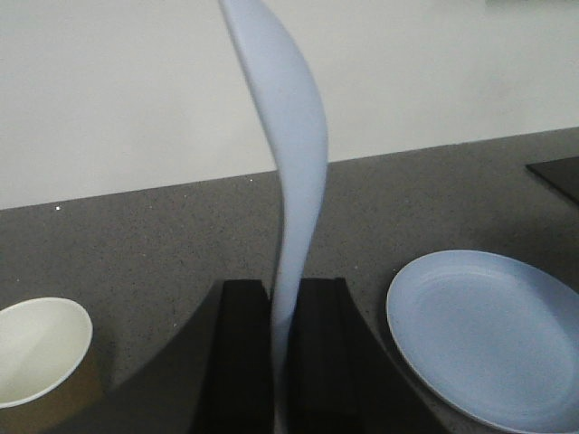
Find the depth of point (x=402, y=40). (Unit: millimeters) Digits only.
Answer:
684
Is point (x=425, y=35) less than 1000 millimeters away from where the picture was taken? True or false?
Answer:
True
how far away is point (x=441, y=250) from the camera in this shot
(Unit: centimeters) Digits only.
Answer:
58.6
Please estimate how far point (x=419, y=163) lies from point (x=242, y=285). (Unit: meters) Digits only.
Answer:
0.714
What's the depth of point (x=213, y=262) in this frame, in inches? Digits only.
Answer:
22.2
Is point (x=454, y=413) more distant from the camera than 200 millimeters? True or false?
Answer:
True
